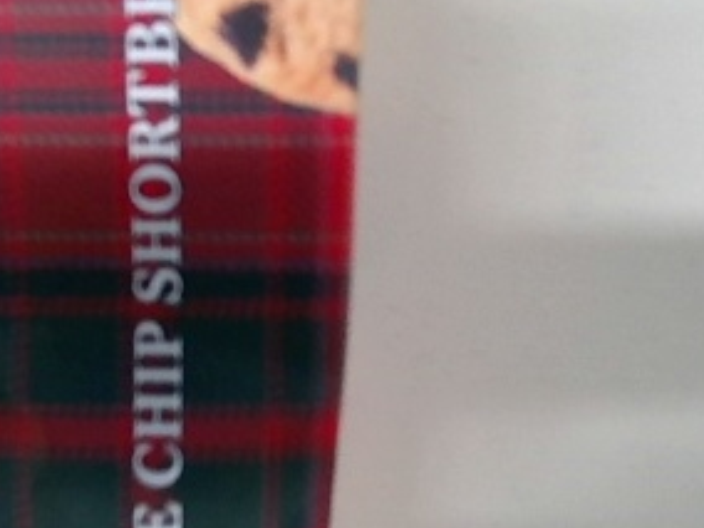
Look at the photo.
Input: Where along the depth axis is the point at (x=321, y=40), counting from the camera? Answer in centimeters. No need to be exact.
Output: 8cm.
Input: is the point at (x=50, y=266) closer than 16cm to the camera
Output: Yes.
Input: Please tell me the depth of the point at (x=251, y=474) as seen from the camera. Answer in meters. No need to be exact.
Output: 0.09m.
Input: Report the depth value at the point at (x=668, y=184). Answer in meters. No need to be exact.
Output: 0.17m.
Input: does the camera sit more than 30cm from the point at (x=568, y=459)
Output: No.
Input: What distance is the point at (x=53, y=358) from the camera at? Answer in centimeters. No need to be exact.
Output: 8cm.
